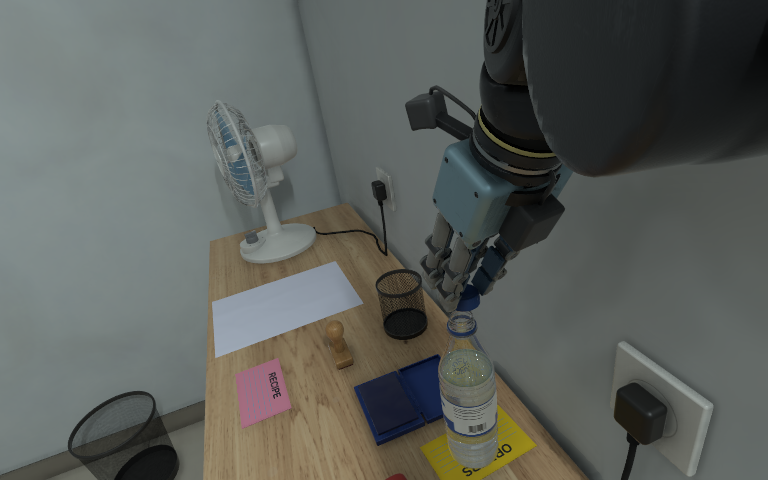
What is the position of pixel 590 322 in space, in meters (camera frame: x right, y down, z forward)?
(0.207, 0.083, 0.429)

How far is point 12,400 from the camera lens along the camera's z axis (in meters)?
1.44

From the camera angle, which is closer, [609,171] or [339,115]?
[609,171]

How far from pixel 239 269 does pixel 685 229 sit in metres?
0.99

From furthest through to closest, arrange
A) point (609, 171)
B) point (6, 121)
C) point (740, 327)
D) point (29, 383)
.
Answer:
point (29, 383), point (6, 121), point (740, 327), point (609, 171)

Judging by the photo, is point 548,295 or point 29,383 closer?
point 548,295

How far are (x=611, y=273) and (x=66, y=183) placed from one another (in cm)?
144.6

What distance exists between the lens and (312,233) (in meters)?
1.18

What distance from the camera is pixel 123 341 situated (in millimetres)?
1494

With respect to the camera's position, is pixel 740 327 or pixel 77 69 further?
pixel 77 69

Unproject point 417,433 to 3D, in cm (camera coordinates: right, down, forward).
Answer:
(4.6, 26.4, 58.3)

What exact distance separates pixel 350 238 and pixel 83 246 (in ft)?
2.85

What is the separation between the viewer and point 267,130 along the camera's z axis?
104.6 centimetres

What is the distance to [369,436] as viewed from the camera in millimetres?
590

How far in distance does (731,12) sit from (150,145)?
57.23 inches

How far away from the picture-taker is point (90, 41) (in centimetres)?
114.9

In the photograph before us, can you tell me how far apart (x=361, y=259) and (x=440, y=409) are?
0.49 m

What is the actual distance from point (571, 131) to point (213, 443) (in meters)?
0.66

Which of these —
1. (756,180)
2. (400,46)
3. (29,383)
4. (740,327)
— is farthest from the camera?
(29,383)

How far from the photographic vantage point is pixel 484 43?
0.798 ft

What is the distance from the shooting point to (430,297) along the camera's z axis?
33.77 inches

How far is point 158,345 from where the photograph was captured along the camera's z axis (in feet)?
5.07

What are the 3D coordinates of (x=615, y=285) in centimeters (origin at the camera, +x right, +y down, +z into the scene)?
(20.6, 4.1, 38.1)
